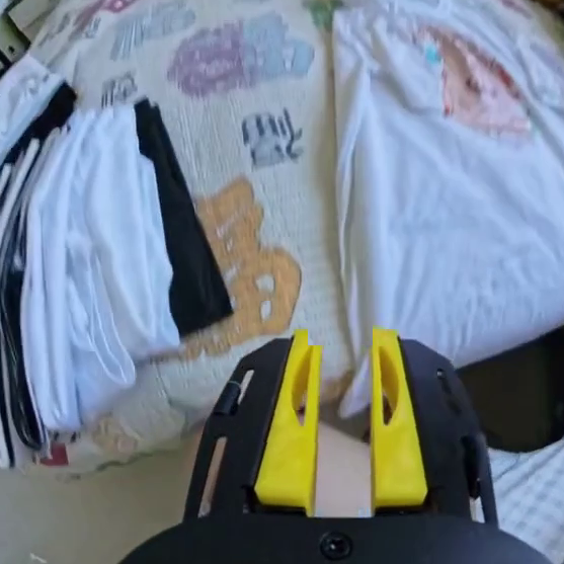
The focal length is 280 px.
How far is the surface at (x=501, y=350) from the surface at (x=236, y=435) in m? Roughly is fine. Format: JSON
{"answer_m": 0.36}
Is the surface at (x=481, y=259) more than 0.4 m from where the picture was taken? Format: JSON
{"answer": false}
Okay, the surface at (x=560, y=372) versus the surface at (x=227, y=471): which one's closer to the camera? Format: JSON
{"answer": "surface at (x=227, y=471)"}
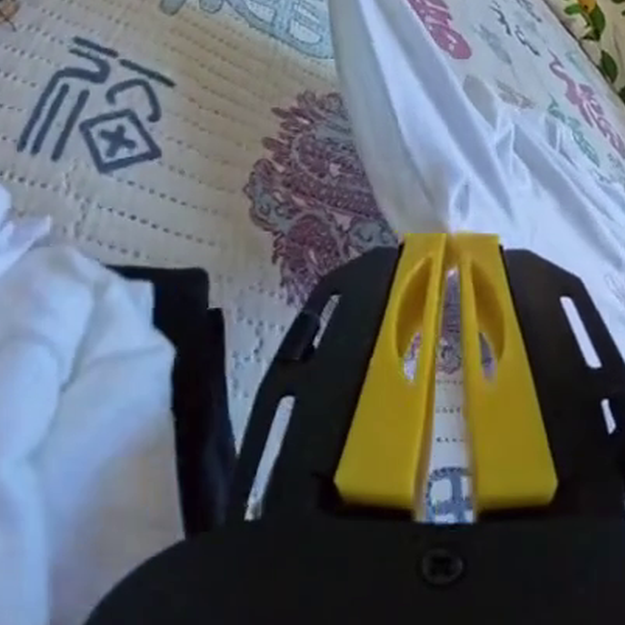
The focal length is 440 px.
How far is the surface at (x=408, y=418) from the surface at (x=129, y=11) in m? Roughly is fine. Format: JSON
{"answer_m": 0.21}
Is the surface at (x=548, y=87) more than 0.85 m from where the picture was taken? Format: JSON
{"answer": false}
Okay, the surface at (x=179, y=80) versus the surface at (x=408, y=418): which one's closer to the camera? Format: JSON
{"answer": "surface at (x=408, y=418)"}
